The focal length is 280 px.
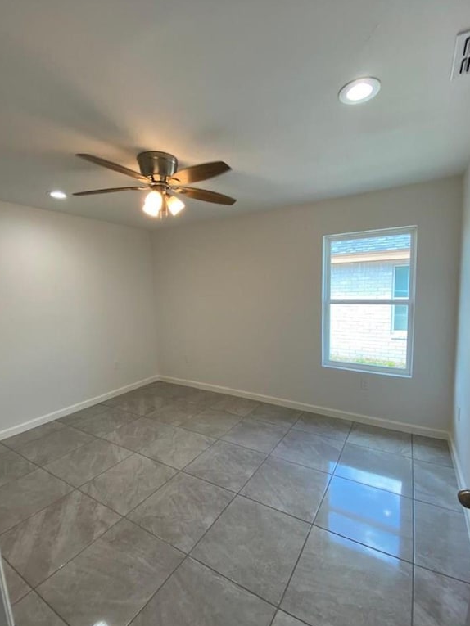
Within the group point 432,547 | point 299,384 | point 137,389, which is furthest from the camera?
point 137,389

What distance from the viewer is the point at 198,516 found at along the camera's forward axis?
6.21 feet

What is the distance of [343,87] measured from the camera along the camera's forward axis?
1.36 metres

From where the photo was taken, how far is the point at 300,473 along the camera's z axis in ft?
7.57

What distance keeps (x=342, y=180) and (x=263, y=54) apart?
5.41 feet

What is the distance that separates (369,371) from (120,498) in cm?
265

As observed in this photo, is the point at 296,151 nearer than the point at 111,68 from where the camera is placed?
No

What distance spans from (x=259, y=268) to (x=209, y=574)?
292 cm

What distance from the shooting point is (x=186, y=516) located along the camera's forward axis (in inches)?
74.8

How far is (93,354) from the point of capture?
12.6 ft

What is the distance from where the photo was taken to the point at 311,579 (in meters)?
1.46

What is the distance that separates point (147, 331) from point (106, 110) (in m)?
3.49

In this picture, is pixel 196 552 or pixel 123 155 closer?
pixel 196 552

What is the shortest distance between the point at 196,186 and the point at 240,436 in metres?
2.53

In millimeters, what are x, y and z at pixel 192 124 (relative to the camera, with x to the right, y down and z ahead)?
(-245, -1078, 1645)

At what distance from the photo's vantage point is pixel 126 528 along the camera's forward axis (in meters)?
1.82

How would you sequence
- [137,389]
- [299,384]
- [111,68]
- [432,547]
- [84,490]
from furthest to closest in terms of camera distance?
[137,389], [299,384], [84,490], [432,547], [111,68]

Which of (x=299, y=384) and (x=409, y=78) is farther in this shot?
(x=299, y=384)

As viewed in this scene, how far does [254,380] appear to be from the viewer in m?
3.83

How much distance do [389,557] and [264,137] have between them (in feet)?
8.53

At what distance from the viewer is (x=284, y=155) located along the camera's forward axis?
205 centimetres

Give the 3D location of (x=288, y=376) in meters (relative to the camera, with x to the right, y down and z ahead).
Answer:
(0.68, 0.81, 3.55)

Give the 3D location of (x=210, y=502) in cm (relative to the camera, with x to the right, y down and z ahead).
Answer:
(-18, 137, 201)
